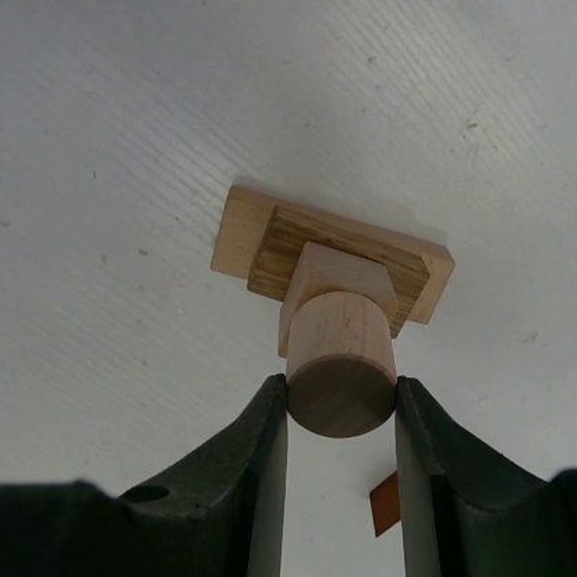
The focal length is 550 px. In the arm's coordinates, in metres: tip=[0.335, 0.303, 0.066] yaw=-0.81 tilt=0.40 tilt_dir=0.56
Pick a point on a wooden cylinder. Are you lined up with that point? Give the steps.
Wooden cylinder: pixel (342, 370)
Going straight down, the gripper lands at: (347, 374)
Offset right in the image ~ -0.002 m
Offset up in the image ~ 0.011 m
Image right, in the arm's axes = (cos(yaw), sin(yaw)) = (cos(-0.81), sin(-0.81)) = (0.689, -0.724)
Image up, in the arm's axes = (-sin(yaw), cos(yaw)) = (0.724, 0.689)
Move = offset right * image right + offset up * image up = -0.002 * (0.689, -0.724) + 0.011 * (0.724, 0.689) = (0.007, 0.009) m
New position = tip + move = (0.335, 0.303) + (0.007, 0.009) = (0.342, 0.312) m
Distance to move = sqrt(0.007**2 + 0.009**2) = 0.011 m
Lined up (within 0.02 m)? 0.011 < 0.02, so yes
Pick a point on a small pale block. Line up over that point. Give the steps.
Small pale block: pixel (331, 279)
Going straight down, the gripper lands at: (347, 374)
Offset right in the image ~ -0.002 m
Offset up in the image ~ 0.015 m
Image right, in the arm's axes = (cos(yaw), sin(yaw)) = (cos(-0.81), sin(-0.81)) = (0.689, -0.724)
Image up, in the arm's axes = (-sin(yaw), cos(yaw)) = (0.724, 0.689)
Move = offset right * image right + offset up * image up = -0.002 * (0.689, -0.724) + 0.015 * (0.724, 0.689) = (0.009, 0.012) m
New position = tip + move = (0.335, 0.303) + (0.009, 0.012) = (0.344, 0.315) m
Distance to move = sqrt(0.009**2 + 0.012**2) = 0.015 m
Lined up already (within 0.02 m)? 0.015 < 0.02, so yes
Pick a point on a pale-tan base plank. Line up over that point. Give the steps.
Pale-tan base plank: pixel (240, 239)
Going straight down, the gripper lands at: (347, 374)
Offset right in the image ~ -0.034 m
Offset up in the image ~ 0.015 m
Image right, in the arm's axes = (cos(yaw), sin(yaw)) = (cos(-0.81), sin(-0.81)) = (0.689, -0.724)
Image up, in the arm's axes = (-sin(yaw), cos(yaw)) = (0.724, 0.689)
Move = offset right * image right + offset up * image up = -0.034 * (0.689, -0.724) + 0.015 * (0.724, 0.689) = (-0.013, 0.035) m
New position = tip + move = (0.335, 0.303) + (-0.013, 0.035) = (0.322, 0.338) m
Distance to move = sqrt((-0.013)**2 + 0.035**2) = 0.037 m
Lined up already (within 0.02 m)? 0.037 >= 0.02, so no
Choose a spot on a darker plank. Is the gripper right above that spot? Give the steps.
Darker plank: pixel (407, 266)
Going straight down, the gripper lands at: (347, 374)
Offset right in the image ~ 0.025 m
Offset up in the image ~ 0.008 m
Image right, in the arm's axes = (cos(yaw), sin(yaw)) = (cos(-0.81), sin(-0.81)) = (0.689, -0.724)
Image up, in the arm's axes = (-sin(yaw), cos(yaw)) = (0.724, 0.689)
Move = offset right * image right + offset up * image up = 0.025 * (0.689, -0.724) + 0.008 * (0.724, 0.689) = (0.023, -0.013) m
New position = tip + move = (0.335, 0.303) + (0.023, -0.013) = (0.358, 0.290) m
Distance to move = sqrt(0.023**2 + (-0.013)**2) = 0.026 m
Lined up (within 0.02 m)? 0.026 >= 0.02, so no
